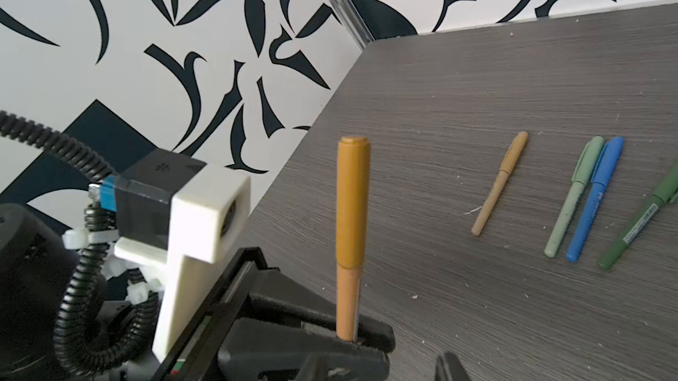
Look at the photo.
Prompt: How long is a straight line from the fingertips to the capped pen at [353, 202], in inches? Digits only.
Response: 2.5

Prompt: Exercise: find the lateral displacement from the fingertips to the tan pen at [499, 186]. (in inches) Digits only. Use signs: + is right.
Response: 5.5

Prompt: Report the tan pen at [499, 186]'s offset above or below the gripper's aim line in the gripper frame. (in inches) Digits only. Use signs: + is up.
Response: -5.4

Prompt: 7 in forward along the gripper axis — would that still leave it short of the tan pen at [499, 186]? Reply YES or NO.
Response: YES.

